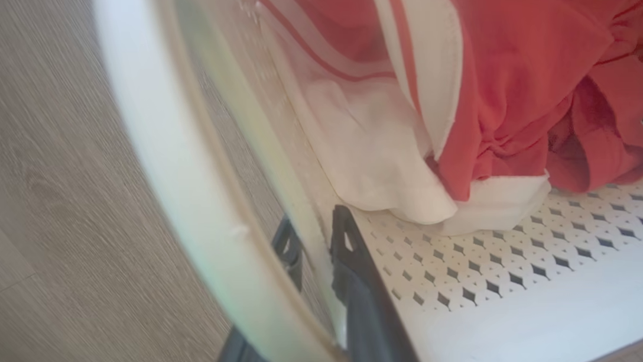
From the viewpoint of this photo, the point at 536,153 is 15.6 cm away.
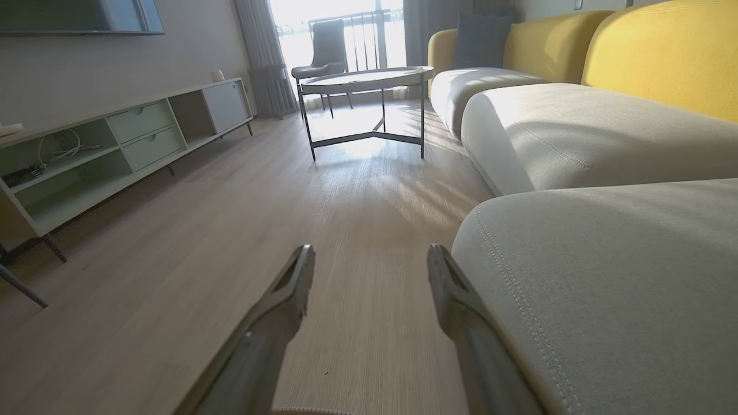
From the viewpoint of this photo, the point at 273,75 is 314.4 cm away.
